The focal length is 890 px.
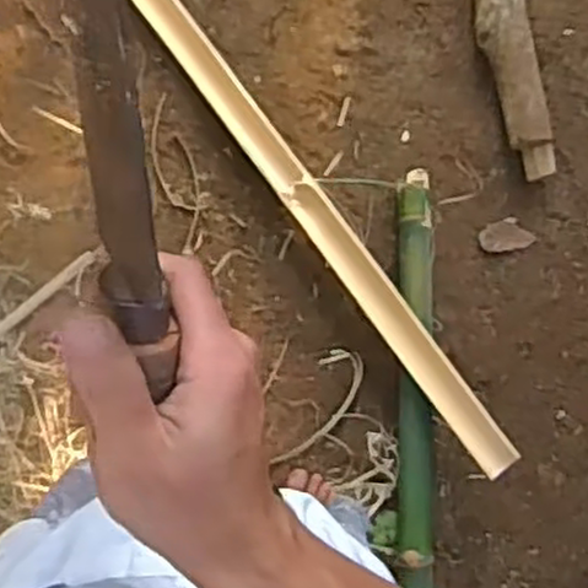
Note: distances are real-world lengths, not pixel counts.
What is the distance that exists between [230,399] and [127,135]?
1292 mm

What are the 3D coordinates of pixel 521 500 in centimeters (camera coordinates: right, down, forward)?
(38.9, 35.2, 148.6)

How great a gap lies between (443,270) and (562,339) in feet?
0.800

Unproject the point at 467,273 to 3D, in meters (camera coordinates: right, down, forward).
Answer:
(0.302, -0.036, 1.522)

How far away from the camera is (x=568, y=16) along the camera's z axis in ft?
5.146

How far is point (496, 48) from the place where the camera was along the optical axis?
1.519 m

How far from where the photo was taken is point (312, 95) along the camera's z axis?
5.131 ft

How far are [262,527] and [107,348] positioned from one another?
0.107 m

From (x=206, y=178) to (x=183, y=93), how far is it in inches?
6.00

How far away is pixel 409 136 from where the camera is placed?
1.552 metres

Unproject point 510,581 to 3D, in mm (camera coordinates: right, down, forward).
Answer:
(364, 482, 1462)

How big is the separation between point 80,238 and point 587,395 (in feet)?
2.992

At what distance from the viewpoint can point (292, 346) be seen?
151.2 cm

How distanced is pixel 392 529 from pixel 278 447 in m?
0.233

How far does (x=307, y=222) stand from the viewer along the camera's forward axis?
148.3 centimetres

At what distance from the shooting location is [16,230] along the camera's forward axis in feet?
5.157

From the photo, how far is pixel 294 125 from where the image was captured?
1.556 metres

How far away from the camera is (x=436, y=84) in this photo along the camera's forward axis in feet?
5.130
